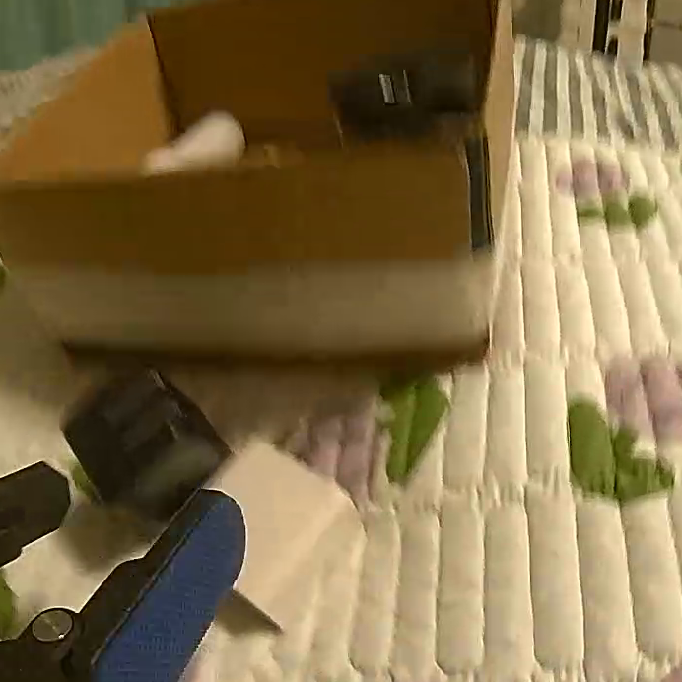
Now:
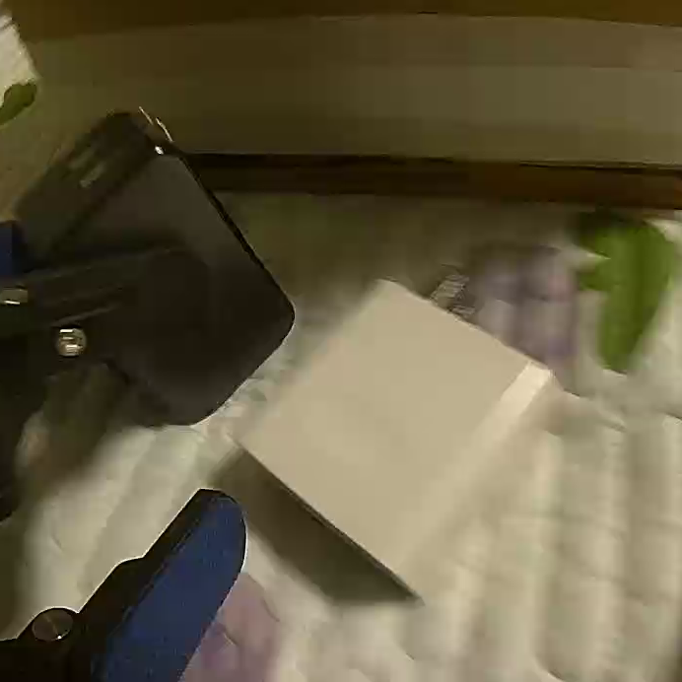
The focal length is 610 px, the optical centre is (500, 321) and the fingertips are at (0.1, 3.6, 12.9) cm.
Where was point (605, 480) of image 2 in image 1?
[394, 552]
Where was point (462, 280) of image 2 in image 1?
[309, 428]
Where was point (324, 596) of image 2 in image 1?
[228, 628]
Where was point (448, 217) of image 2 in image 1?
[302, 384]
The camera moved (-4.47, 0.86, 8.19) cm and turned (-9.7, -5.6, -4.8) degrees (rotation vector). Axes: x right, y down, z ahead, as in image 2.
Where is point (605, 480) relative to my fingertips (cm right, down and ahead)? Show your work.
Match in image 1: (394, 552)
Lens distortion: too large to triangulate
Estimated depth ≈ 12.3 cm
Right of the camera = (x - centre x) · depth / focal length = (605 - 500) · 12.3 / 610 = 2.1 cm
Down from the camera = (y - centre y) · depth / focal length = (480 - 321) · 12.3 / 610 = 3.2 cm
Offset = (right, down, depth) - fingertips = (2.1, 3.2, 12.3) - (0.1, 3.6, 12.9) = (2.0, -0.4, -0.6) cm
Between the fingers? maybe
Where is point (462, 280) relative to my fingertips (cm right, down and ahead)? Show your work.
Match in image 1: (309, 428)
Lens distortion: too large to triangulate
Estimated depth ≈ 15.9 cm
Right of the camera = (x - centre x) · depth / focal length = (462 - 500) · 15.9 / 610 = -1.0 cm
Down from the camera = (y - centre y) · depth / focal length = (280 - 321) · 15.9 / 610 = -1.1 cm
Offset = (right, down, depth) - fingertips = (-1.0, -1.1, 15.9) - (0.1, 3.6, 12.9) = (-1.1, -4.7, 3.0) cm
Between the fingers? no
